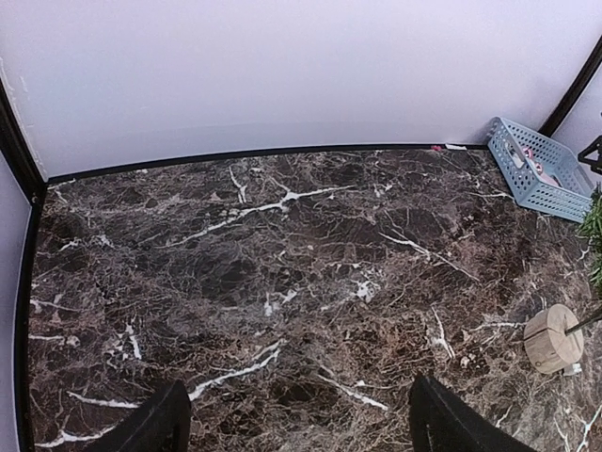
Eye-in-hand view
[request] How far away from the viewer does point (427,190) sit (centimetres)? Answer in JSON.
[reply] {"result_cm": 50.9}
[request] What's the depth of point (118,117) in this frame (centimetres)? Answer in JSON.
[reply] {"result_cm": 38.2}
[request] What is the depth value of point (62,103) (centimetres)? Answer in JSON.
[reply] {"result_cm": 32.9}
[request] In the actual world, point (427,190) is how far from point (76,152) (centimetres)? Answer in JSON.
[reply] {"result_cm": 56.0}
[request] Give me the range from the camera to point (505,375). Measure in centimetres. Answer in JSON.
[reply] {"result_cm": 32.9}
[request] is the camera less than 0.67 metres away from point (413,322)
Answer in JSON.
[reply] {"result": true}
